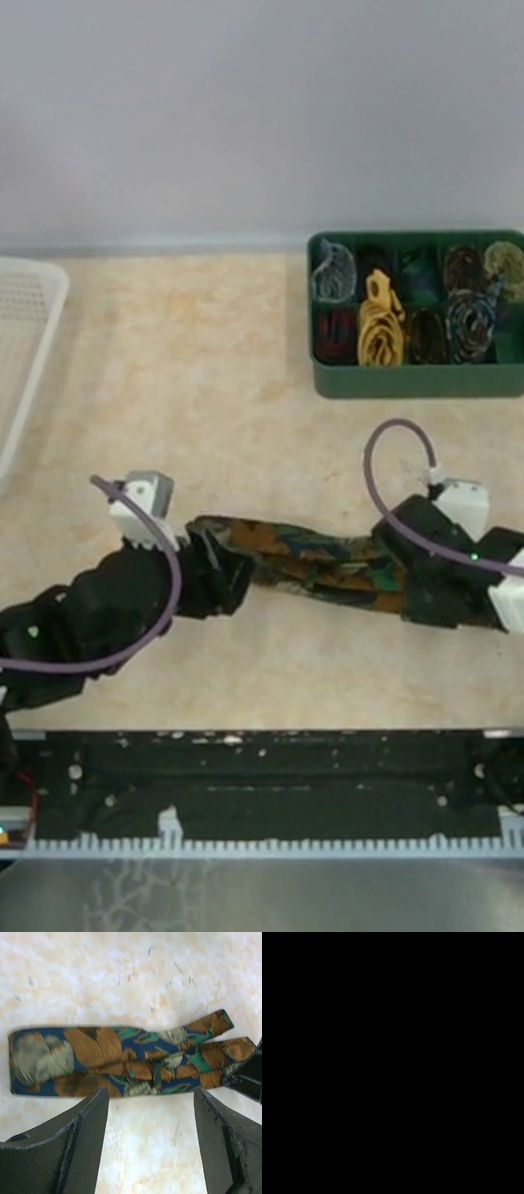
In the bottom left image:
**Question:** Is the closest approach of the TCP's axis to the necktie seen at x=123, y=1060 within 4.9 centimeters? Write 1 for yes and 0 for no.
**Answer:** 0

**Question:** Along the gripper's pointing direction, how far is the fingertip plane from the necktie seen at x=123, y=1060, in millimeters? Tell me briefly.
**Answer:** To be level with the necktie seen at x=123, y=1060, the gripper must still advance 101 millimeters.

